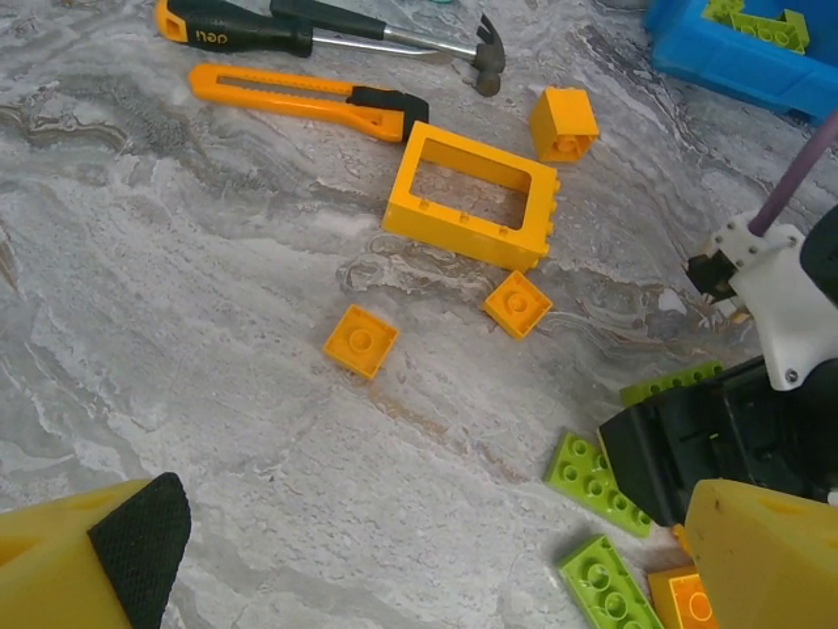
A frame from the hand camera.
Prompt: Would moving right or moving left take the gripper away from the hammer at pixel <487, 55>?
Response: left

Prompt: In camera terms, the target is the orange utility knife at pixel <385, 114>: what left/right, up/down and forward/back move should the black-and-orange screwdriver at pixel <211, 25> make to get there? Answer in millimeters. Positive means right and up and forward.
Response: 110, -52, 15

